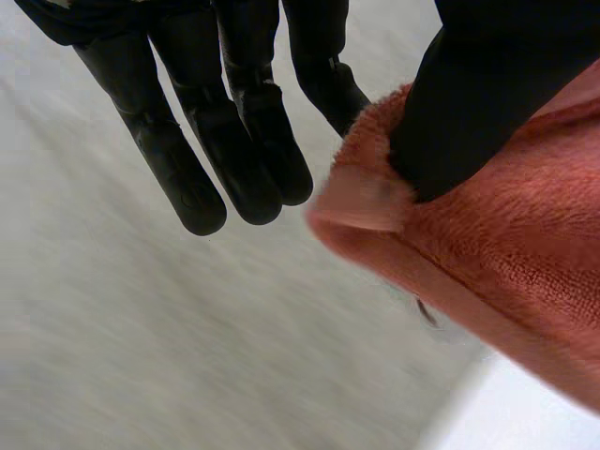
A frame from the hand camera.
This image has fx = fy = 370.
From the viewpoint of this photo, the point at (91, 167) is 51.2 cm away.
From the viewpoint of this photo, the point at (427, 342) is 56.1 cm away.
From the viewpoint of this photo, the point at (262, 422) is 46.4 cm away.
From the viewpoint of this photo, the point at (86, 366) is 43.4 cm away.
From the viewpoint of this photo, the point at (51, 56) is 55.3 cm away.
